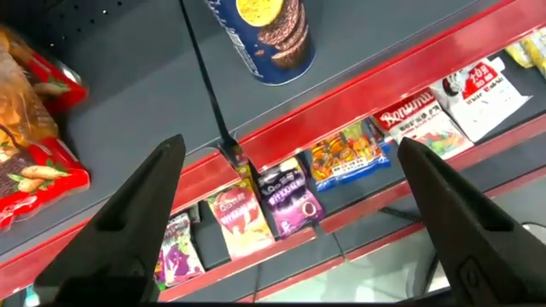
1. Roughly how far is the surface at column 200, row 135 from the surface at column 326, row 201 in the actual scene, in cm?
roughly 41.2 centimeters
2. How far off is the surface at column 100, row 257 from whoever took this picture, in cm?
roughly 7.0 centimeters
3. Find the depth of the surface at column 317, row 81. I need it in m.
roughly 0.240 meters
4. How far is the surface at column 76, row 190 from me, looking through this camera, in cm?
roughly 29.0 centimeters
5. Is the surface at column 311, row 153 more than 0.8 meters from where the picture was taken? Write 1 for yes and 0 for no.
0
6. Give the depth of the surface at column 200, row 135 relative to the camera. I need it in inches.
roughly 10.3 inches
